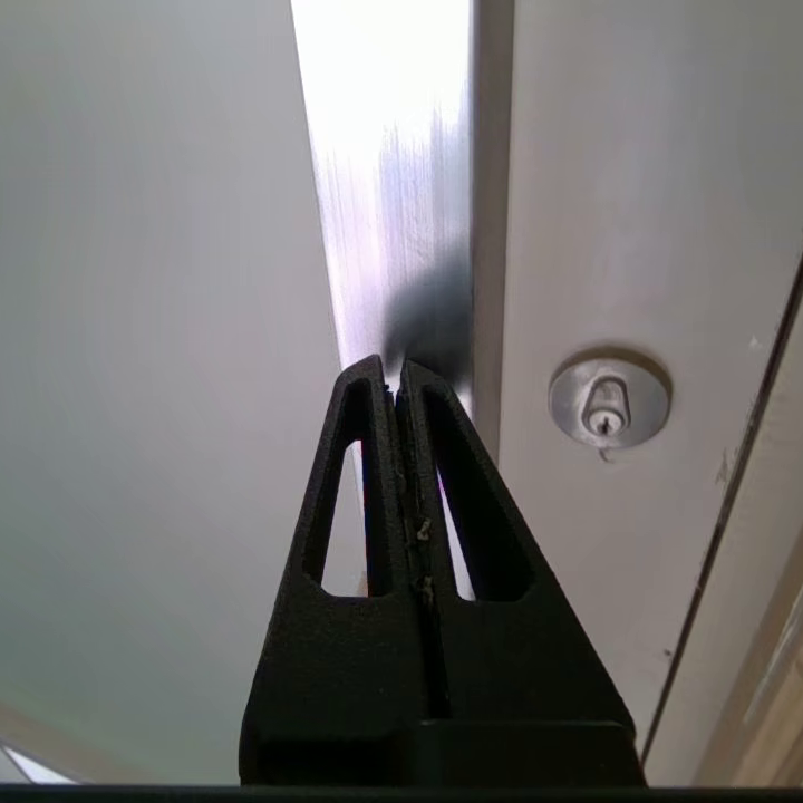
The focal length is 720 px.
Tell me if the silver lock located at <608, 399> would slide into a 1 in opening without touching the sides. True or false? false
